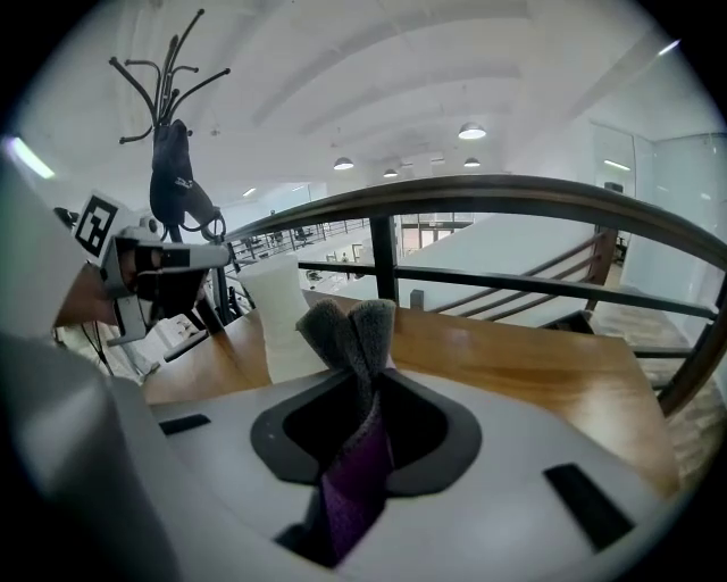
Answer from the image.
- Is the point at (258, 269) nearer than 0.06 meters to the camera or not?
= no
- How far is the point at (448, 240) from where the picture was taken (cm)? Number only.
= 175.3
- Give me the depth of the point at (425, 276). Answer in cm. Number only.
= 46.2
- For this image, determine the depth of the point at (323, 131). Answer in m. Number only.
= 3.479
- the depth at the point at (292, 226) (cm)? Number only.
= 60.1
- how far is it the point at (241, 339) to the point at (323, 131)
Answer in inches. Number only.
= 208.6
